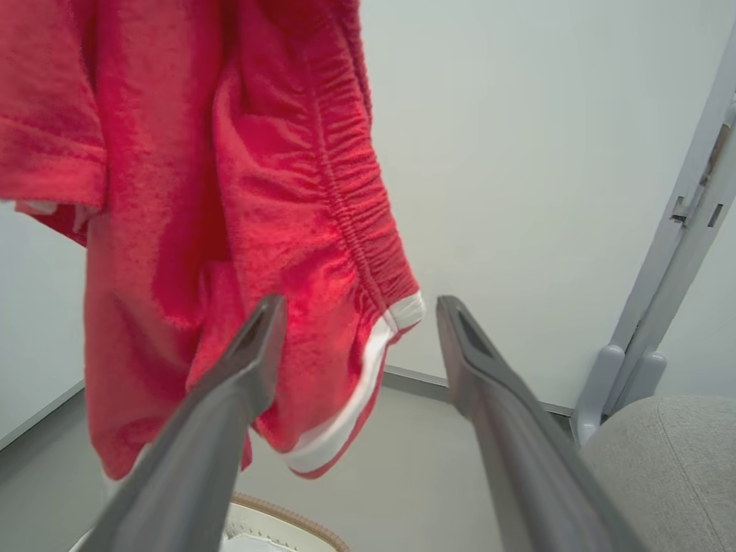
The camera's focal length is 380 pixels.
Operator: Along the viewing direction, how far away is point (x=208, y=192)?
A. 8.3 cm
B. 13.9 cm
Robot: B
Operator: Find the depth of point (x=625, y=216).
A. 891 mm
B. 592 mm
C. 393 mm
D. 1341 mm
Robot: B
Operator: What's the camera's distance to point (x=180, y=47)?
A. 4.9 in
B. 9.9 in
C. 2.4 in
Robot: A
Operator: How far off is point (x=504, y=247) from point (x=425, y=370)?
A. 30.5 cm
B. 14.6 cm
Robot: A
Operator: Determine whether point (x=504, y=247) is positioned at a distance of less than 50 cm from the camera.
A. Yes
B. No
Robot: B
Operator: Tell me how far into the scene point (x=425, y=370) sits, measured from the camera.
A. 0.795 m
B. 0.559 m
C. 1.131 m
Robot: A
